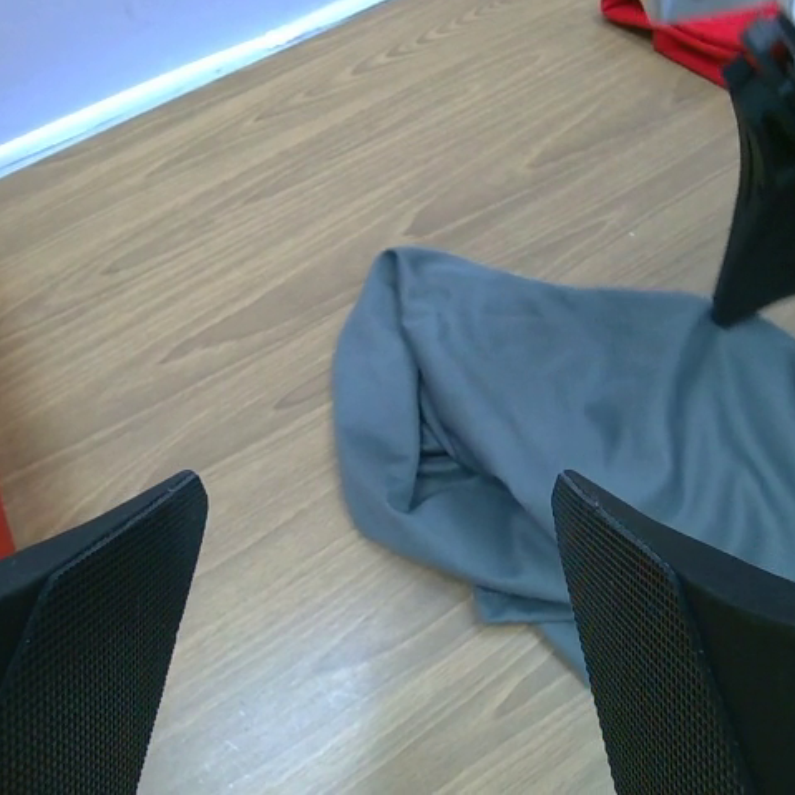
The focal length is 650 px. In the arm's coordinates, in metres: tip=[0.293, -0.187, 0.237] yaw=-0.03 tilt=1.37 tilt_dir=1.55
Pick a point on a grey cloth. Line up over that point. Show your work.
Grey cloth: pixel (485, 380)
Going straight down, the gripper lands at: (417, 636)
Offset right in the picture ~ 0.041 m
Offset up in the picture ~ 0.131 m
Picture right, in the arm's axes = (cos(yaw), sin(yaw)) = (cos(-0.03), sin(-0.03)) = (1.000, -0.030)
Picture up, in the arm's axes = (-sin(yaw), cos(yaw)) = (0.030, 1.000)
Move = offset right * picture right + offset up * picture up = 0.041 * (1.000, -0.030) + 0.131 * (0.030, 1.000) = (0.045, 0.130) m
Goal = tip + move = (0.293, -0.187) + (0.045, 0.130) = (0.338, -0.057) m
Length of the move = sqrt(0.045**2 + 0.130**2) = 0.138 m
Lined up already (within 0.02 m)? 0.138 >= 0.02, so no
